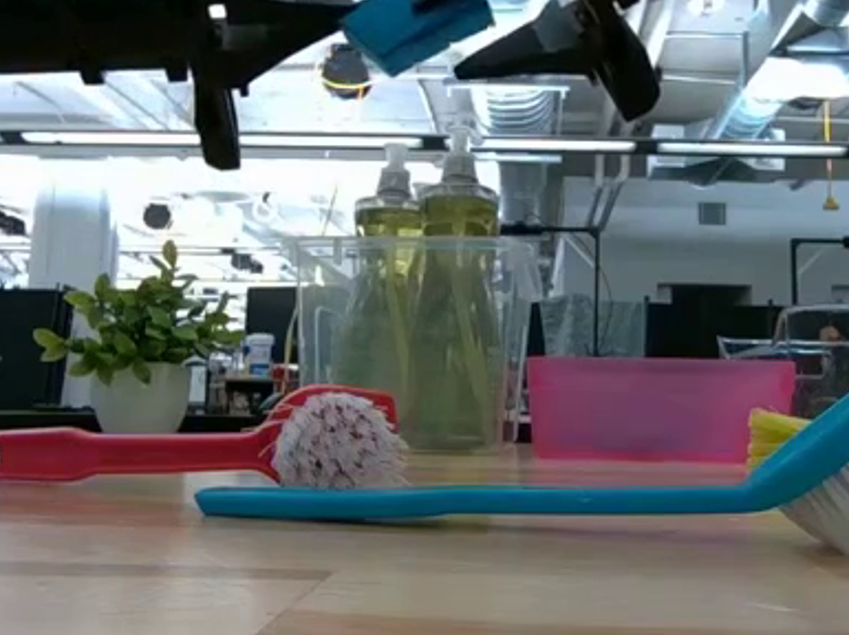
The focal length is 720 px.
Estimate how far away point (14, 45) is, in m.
0.356
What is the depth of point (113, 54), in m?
0.374
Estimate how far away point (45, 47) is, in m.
0.361
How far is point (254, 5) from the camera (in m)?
0.378
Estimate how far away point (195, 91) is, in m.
0.440
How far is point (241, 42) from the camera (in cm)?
40.0
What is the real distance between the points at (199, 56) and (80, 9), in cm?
5.8
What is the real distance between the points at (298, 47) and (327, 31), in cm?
1.9
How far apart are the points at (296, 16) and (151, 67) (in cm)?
8.3
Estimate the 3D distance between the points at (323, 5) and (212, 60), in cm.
6.8
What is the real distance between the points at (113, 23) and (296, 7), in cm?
9.1
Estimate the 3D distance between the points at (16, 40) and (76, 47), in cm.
2.5
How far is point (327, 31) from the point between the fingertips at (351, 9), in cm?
2.0
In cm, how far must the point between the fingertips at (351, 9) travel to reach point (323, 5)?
2.3
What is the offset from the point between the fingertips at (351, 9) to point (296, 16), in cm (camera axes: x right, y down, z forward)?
-2.5, 1.5, -2.4
